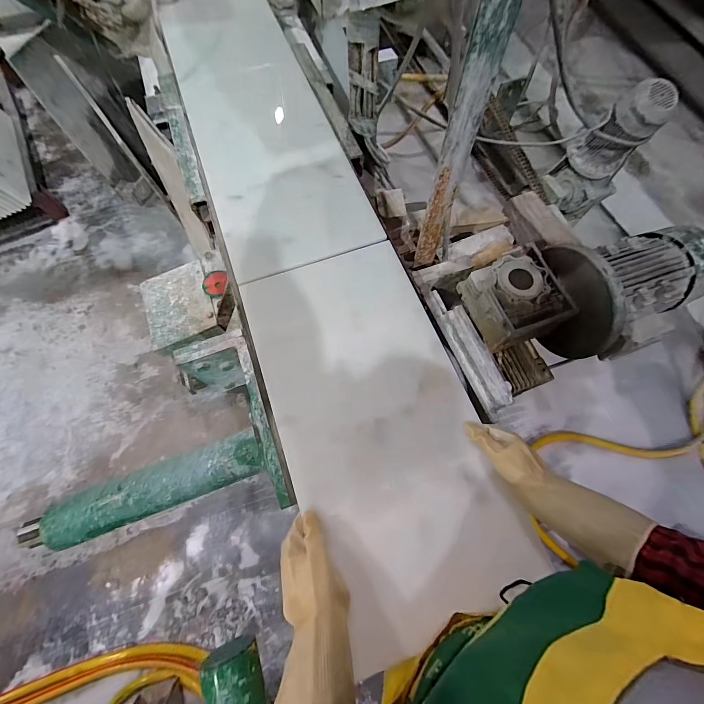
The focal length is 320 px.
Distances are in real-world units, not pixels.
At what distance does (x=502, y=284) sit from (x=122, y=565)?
1.438 m

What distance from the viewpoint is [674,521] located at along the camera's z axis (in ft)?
3.729

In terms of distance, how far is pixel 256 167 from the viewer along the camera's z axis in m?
0.703

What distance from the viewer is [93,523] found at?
0.569 metres

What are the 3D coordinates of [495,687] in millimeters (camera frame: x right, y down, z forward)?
(102, 238, 230)

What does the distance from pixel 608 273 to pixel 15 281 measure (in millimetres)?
2194

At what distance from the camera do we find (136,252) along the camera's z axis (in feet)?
4.958

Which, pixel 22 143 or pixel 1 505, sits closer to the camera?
pixel 1 505

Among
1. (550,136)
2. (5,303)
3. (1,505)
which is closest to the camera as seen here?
(1,505)

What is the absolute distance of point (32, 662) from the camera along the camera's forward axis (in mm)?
995

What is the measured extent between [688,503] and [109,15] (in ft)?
7.824

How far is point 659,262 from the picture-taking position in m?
0.506

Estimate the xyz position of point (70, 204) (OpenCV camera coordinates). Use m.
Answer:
(-1.398, -0.731, 1.603)

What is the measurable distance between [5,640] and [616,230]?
287.7 cm

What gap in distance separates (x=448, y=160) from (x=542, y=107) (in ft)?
6.076

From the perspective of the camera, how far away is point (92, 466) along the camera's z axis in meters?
1.192

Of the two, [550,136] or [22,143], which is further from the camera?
[550,136]

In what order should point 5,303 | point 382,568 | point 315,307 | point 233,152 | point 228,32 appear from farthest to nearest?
point 5,303 → point 228,32 → point 233,152 → point 315,307 → point 382,568

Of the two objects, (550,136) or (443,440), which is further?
(550,136)

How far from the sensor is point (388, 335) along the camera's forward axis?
0.549 m

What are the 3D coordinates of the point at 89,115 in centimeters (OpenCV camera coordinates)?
(-109.2, -98.2, 134.5)

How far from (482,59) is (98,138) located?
1.749 metres

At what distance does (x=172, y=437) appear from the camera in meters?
1.246
